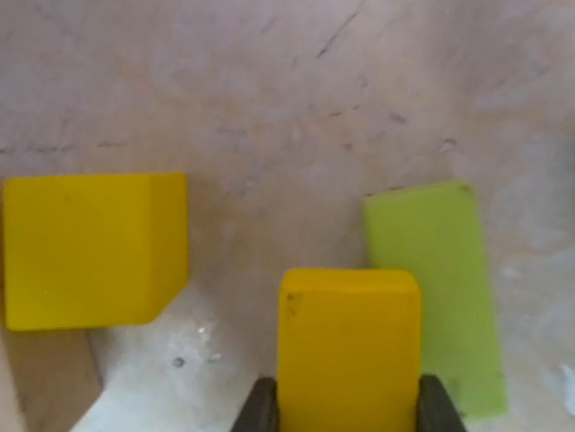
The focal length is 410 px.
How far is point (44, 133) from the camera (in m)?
0.112
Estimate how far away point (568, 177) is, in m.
0.127
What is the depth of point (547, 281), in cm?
12.7
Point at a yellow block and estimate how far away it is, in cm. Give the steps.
Location: (348, 316)
Edges: (278, 403), (416, 404)
Size in the image = sqrt((416 - 278)^2 + (404 - 403)^2) = 138 px
True size: about 2.7 cm
Depth = focal length * true size / size in the image = 410 * 2.7 / 138 = 8.0 cm
